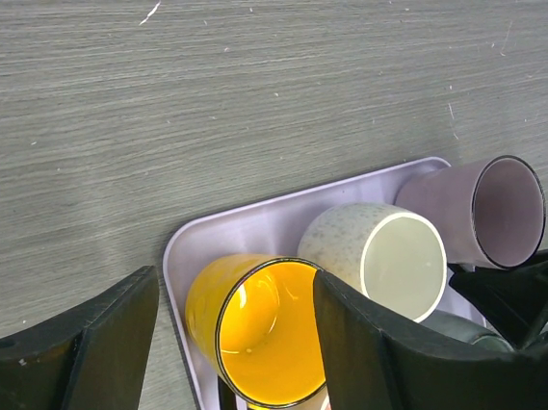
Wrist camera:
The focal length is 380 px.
Measured at the fingertips, my distance to the yellow cup seen at <259, 327> is 0.152 m.
To center on the tray seen at <221, 231>, the arm must translate left.
By my estimate, the tray seen at <221, 231> is 0.291 m from the camera.
